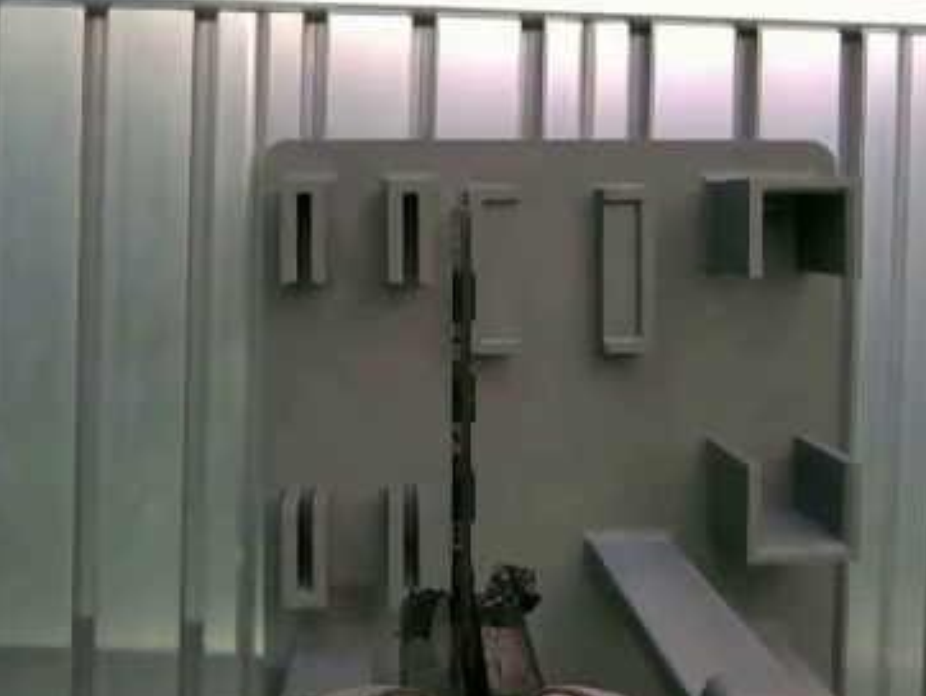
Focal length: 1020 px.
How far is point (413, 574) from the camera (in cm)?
35.2
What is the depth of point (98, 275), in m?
0.365
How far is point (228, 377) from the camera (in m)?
0.366
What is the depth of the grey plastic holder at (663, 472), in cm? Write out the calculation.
Physical span ≈ 20.9 cm
Edges: (264, 436), (842, 436)
Apparent span = 842 - 264 = 578 px
Depth = focal length * physical span / apparent span = 1020 * 20.9 / 578 = 36.9 cm
